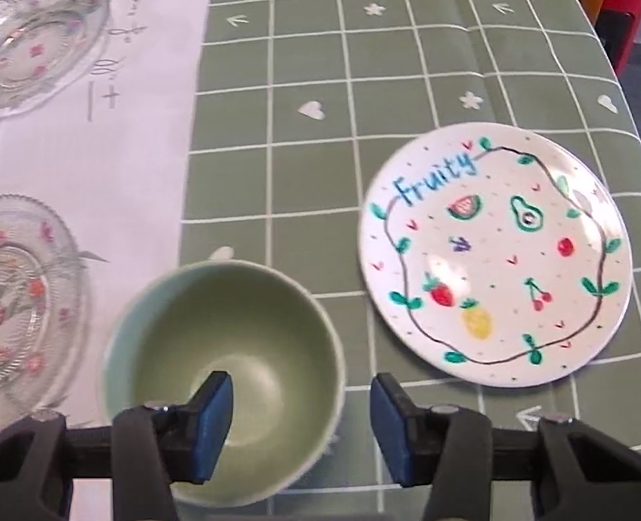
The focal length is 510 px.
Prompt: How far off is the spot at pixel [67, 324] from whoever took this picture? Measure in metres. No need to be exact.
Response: roughly 0.26 m

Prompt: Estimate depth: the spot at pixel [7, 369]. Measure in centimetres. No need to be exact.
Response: roughly 25 cm

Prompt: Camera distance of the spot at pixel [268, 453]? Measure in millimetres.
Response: roughly 217 mm

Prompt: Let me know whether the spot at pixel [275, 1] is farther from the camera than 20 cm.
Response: yes

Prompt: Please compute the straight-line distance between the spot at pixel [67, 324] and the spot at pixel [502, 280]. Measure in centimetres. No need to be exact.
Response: roughly 23 cm

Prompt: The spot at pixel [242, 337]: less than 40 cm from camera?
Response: yes

